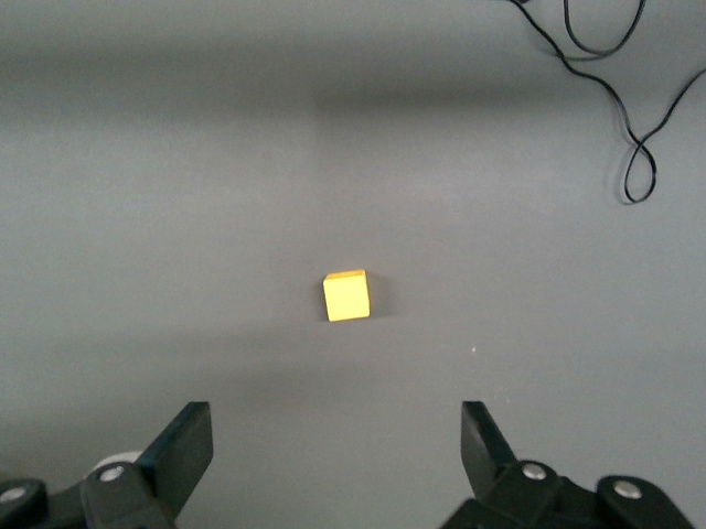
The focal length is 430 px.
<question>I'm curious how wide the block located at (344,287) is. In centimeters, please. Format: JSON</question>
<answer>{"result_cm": 5.0}</answer>
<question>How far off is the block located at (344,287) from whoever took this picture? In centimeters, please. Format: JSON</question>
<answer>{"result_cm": 51.2}</answer>
